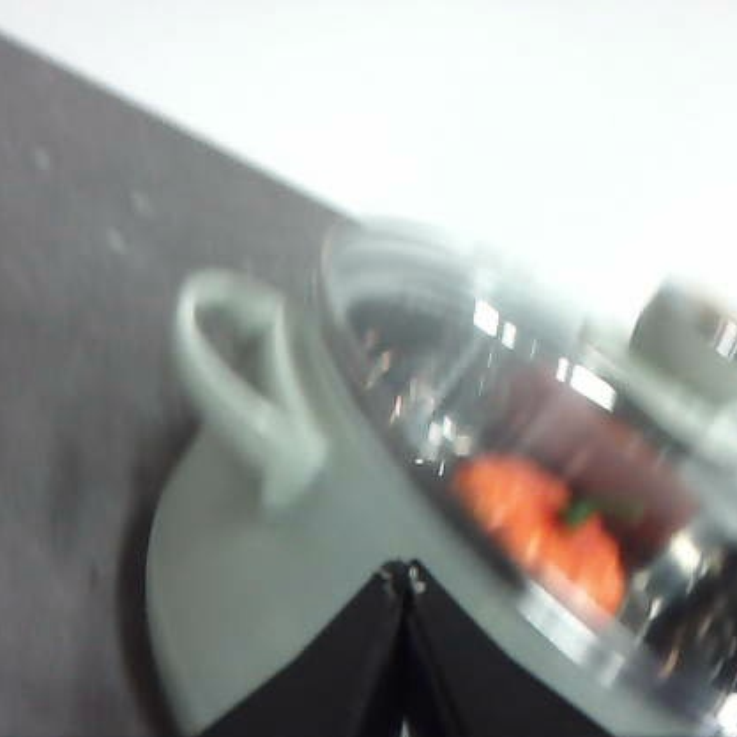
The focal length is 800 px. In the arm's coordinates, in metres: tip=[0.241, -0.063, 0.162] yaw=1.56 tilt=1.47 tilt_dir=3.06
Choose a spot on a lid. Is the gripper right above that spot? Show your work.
Lid: at (601, 479)
Going straight down, the gripper lands: below the picture
Error right in the picture ~ 0.121 m
Error up in the picture ~ 0.185 m
Picture right, in the arm's axes = (cos(yaw), sin(yaw)) = (cos(1.56), sin(1.56)) = (0.011, 1.000)
Picture up, in the arm's axes = (-sin(yaw), cos(yaw)) = (-1.000, 0.011)
Move = error right * picture right + error up * picture up = 0.121 * (0.011, 1.000) + 0.185 * (-1.000, 0.011) = (-0.184, 0.123) m
New position = tip + move = (0.241, -0.063) + (-0.184, 0.123) = (0.057, 0.060) m
Length of the move = sqrt((-0.184)**2 + 0.123**2) = 0.221 m
Lined up (within 0.02 m)? 0.221 >= 0.02, so no
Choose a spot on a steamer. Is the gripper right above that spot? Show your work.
Steamer: at (267, 585)
Going straight down, the gripper lands: below the picture
Error right in the picture ~ -0.001 m
Error up in the picture ~ 0.072 m
Picture right, in the arm's axes = (cos(yaw), sin(yaw)) = (cos(1.56), sin(1.56)) = (0.011, 1.000)
Picture up, in the arm's axes = (-sin(yaw), cos(yaw)) = (-1.000, 0.011)
Move = error right * picture right + error up * picture up = -0.001 * (0.011, 1.000) + 0.072 * (-1.000, 0.011) = (-0.072, 0.000) m
New position = tip + move = (0.241, -0.063) + (-0.072, 0.000) = (0.169, -0.063) m
Length of the move = sqrt((-0.072)**2 + 0.000**2) = 0.072 m
Lined up (within 0.02 m)? 0.072 >= 0.02, so no
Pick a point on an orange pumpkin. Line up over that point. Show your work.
Orange pumpkin: at (539, 520)
Going straight down, the gripper lands: below the picture
Error right in the picture ~ 0.089 m
Error up in the picture ~ 0.146 m
Picture right, in the arm's axes = (cos(yaw), sin(yaw)) = (cos(1.56), sin(1.56)) = (0.011, 1.000)
Picture up, in the arm's axes = (-sin(yaw), cos(yaw)) = (-1.000, 0.011)
Move = error right * picture right + error up * picture up = 0.089 * (0.011, 1.000) + 0.146 * (-1.000, 0.011) = (-0.145, 0.091) m
New position = tip + move = (0.241, -0.063) + (-0.145, 0.091) = (0.096, 0.028) m
Length of the move = sqrt((-0.145)**2 + 0.091**2) = 0.171 m
Already lined up (within 0.02 m)? 0.171 >= 0.02, so no
